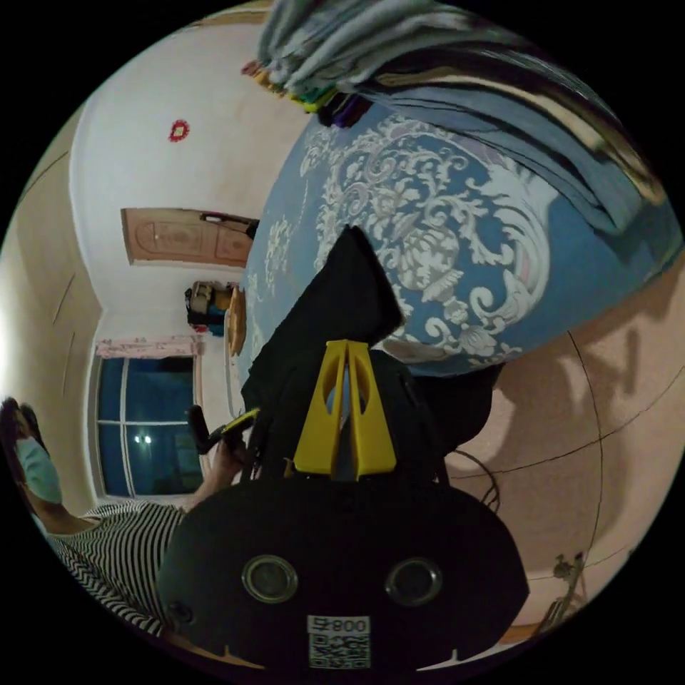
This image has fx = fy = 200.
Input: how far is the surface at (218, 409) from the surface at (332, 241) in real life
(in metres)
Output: 5.007 metres
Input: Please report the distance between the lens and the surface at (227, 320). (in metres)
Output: 1.957 metres
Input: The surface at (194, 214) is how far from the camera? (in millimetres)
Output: 2501 millimetres
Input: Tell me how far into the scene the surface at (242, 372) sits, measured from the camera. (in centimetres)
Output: 167.4 centimetres
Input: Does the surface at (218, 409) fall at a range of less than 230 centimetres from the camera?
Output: no
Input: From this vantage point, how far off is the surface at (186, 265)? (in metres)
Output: 3.220 metres
